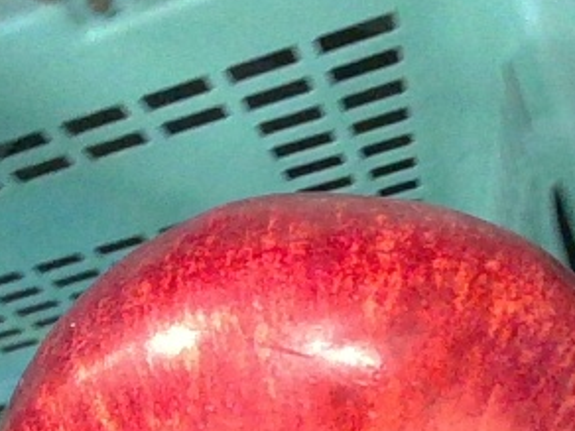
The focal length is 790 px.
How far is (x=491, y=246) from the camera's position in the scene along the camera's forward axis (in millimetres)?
71

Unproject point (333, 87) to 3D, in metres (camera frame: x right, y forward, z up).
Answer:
(0.015, 0.264, 0.042)

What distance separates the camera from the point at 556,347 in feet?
0.21

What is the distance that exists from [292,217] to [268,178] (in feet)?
0.72

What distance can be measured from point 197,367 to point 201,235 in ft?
0.05

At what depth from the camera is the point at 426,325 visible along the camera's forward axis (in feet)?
0.21

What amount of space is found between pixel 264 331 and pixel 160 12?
190mm

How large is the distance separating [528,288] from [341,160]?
0.23 m

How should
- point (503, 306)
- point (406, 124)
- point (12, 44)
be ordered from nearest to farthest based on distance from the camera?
point (503, 306) → point (12, 44) → point (406, 124)

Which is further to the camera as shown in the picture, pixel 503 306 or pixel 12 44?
pixel 12 44

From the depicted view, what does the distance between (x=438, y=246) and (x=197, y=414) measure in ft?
0.08

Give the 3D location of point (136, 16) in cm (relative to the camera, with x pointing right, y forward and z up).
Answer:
(-4.5, 23.7, 5.9)

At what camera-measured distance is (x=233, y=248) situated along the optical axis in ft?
0.23

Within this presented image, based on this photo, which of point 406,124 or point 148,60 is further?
point 406,124

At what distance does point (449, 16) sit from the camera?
0.782ft

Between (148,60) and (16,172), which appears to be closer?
(148,60)

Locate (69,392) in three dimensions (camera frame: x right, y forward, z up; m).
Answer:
(-0.019, 0.067, -0.015)

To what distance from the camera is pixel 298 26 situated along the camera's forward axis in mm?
243

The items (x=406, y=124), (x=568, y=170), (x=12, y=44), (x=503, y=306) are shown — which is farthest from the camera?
(x=406, y=124)

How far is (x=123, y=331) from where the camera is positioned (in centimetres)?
6.7

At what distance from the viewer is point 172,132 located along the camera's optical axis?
280 millimetres

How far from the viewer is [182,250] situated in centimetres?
7.2
